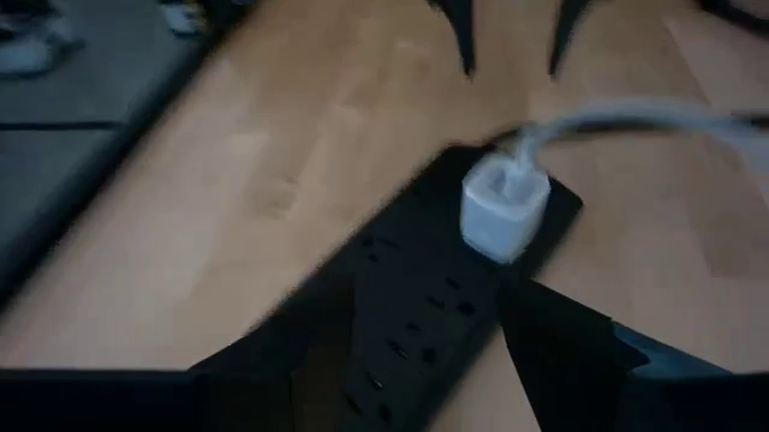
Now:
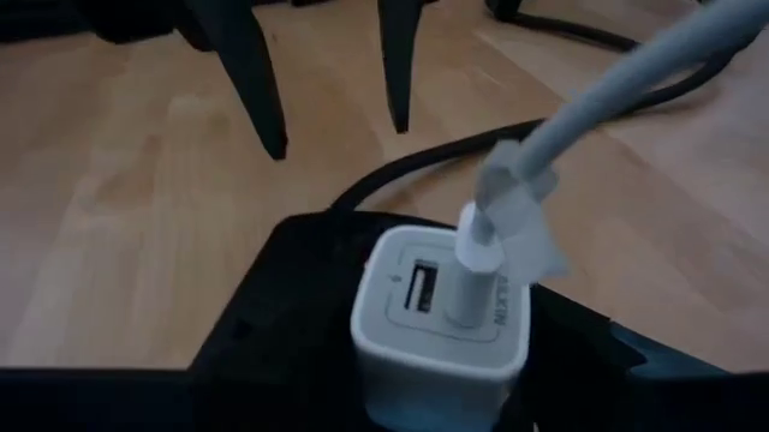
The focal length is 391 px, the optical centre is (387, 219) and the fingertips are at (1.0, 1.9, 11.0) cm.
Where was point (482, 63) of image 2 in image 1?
[649, 52]
